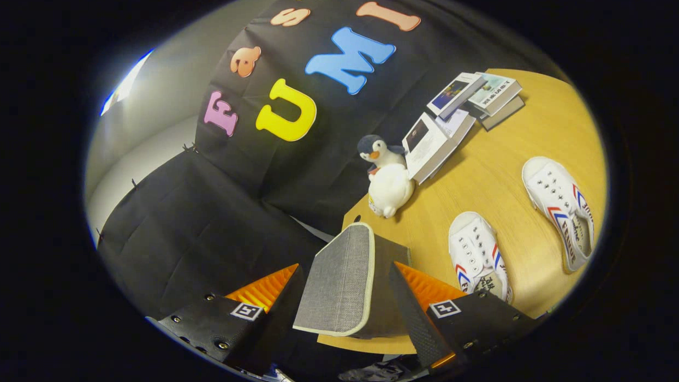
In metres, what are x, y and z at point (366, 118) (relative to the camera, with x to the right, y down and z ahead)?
(0.124, -0.393, 0.771)

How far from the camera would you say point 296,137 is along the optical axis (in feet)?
2.95

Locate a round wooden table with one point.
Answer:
(516, 129)

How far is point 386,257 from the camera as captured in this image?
1.095 feet

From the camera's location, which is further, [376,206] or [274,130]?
[274,130]

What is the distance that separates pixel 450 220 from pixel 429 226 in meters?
0.06

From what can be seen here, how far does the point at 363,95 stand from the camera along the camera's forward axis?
2.294 ft

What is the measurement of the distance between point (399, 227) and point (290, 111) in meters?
0.79

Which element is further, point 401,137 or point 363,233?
point 401,137

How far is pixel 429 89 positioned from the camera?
596mm

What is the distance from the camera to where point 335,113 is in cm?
78.1

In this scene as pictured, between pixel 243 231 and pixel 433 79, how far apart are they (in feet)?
4.35

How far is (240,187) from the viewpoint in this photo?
1116mm

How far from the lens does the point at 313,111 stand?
792mm

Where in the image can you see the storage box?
(382, 290)

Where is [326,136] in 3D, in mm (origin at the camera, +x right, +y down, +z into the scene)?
(-69, -318, 865)

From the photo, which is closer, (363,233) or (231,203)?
(363,233)

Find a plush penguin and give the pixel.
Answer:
(387, 180)

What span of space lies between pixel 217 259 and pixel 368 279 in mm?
881

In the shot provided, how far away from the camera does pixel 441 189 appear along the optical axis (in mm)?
422
